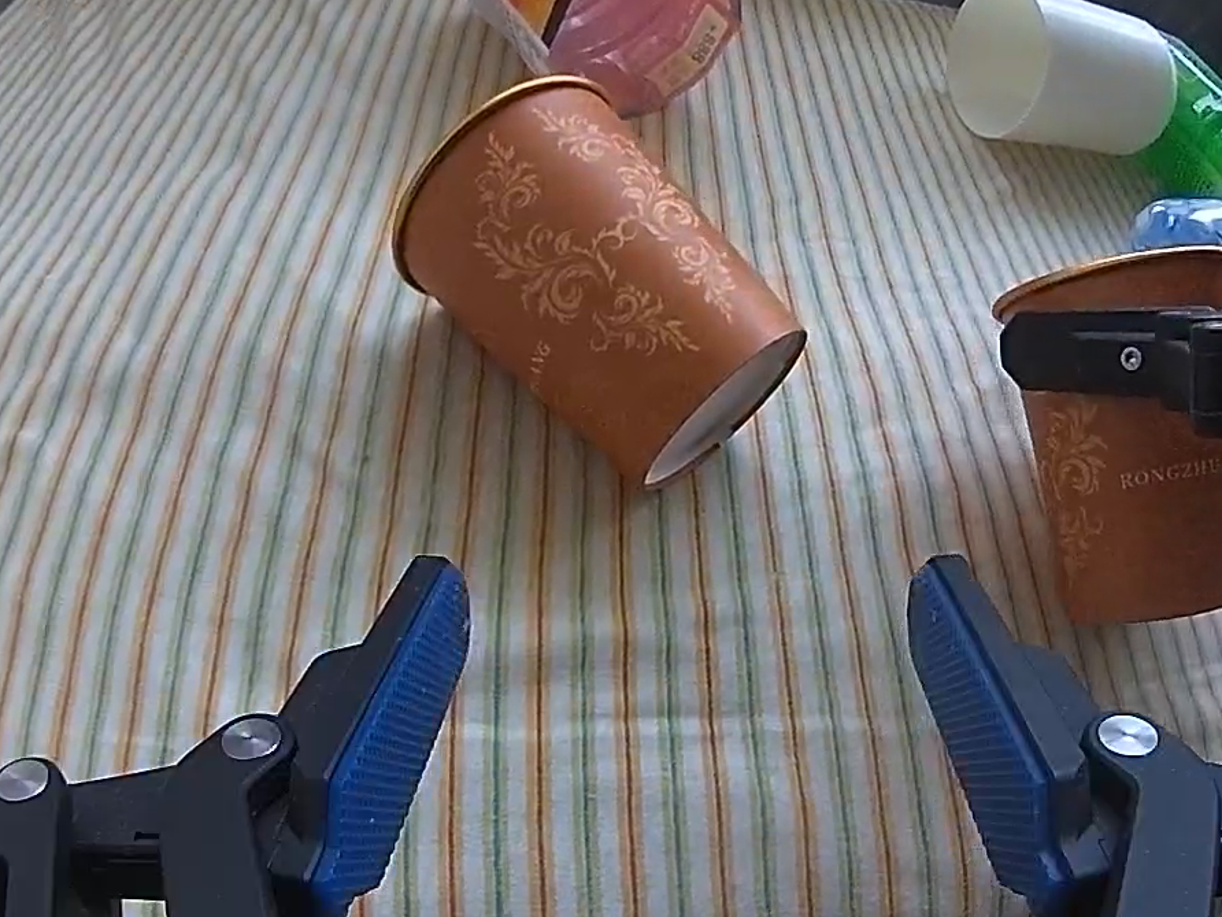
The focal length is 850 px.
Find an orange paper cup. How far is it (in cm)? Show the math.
Position in the image: (541, 224)
Edge pixels: (506, 368), (682, 192)
Size in pixels = sqrt((682 - 506)^2 + (368 - 192)^2) = 249 px
True size: about 5.7 cm
Depth = focal length * true size / size in pixels = 850 * 5.7 / 249 = 19.5 cm
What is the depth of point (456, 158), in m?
0.182
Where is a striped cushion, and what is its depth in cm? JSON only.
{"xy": [107, 426], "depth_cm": 18.0}
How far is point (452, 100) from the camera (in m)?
0.295
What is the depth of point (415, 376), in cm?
21.2
